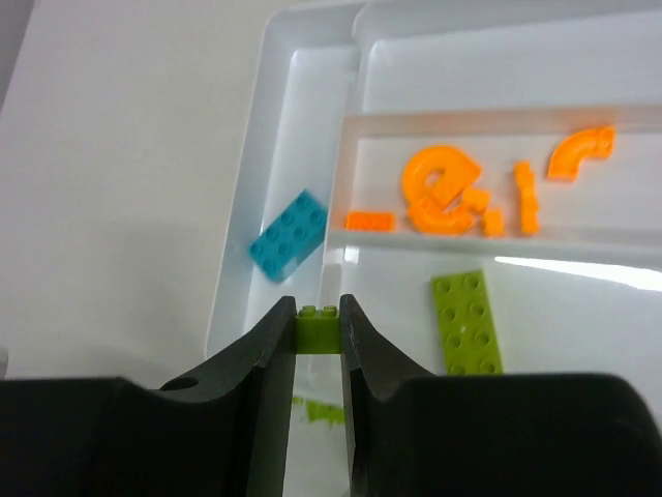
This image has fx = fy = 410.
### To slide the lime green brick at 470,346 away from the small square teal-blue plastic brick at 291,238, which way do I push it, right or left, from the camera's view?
right

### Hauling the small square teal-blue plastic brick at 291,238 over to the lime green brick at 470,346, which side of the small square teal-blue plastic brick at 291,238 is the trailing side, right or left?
left

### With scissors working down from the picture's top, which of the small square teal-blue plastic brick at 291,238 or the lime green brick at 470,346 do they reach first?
the small square teal-blue plastic brick

